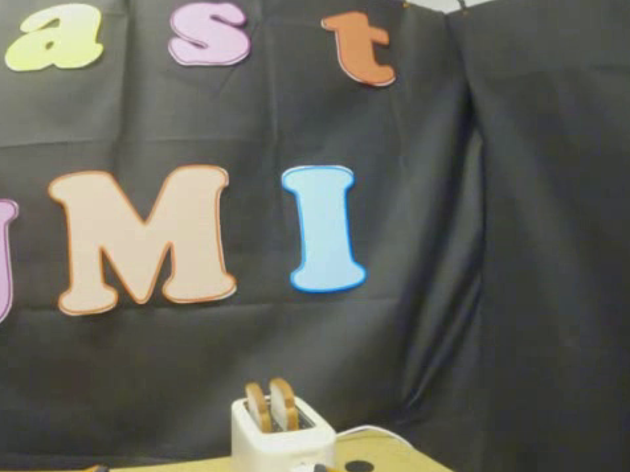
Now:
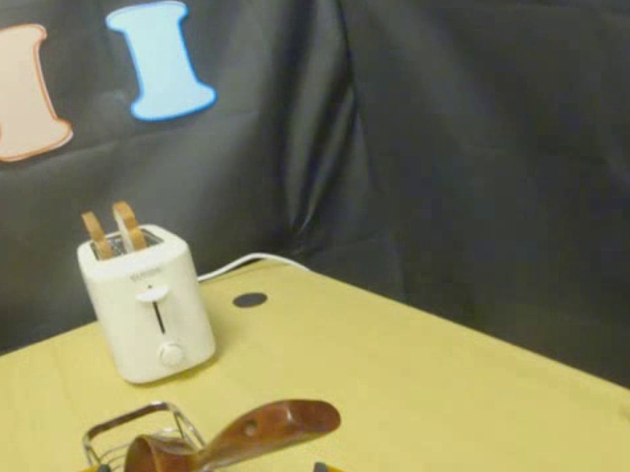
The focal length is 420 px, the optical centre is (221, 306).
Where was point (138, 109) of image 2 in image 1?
[297, 278]
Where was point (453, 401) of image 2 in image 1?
out of view
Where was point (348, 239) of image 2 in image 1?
[446, 415]
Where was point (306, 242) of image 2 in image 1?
[410, 415]
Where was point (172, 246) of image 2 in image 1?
[323, 431]
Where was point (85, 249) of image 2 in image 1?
[242, 411]
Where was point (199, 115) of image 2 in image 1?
[348, 293]
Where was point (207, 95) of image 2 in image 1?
[358, 275]
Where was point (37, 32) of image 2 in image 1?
[220, 177]
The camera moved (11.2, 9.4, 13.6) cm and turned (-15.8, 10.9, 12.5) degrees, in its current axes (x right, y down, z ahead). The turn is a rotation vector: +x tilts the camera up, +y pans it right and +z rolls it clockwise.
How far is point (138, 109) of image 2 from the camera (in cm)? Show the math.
In image 1: (297, 278)
Lens distortion: too large to triangulate
Estimated depth ≈ 69.8 cm
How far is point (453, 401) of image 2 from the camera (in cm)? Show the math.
In image 1: out of view, so can't triangulate
Estimated depth ≈ 35.4 cm
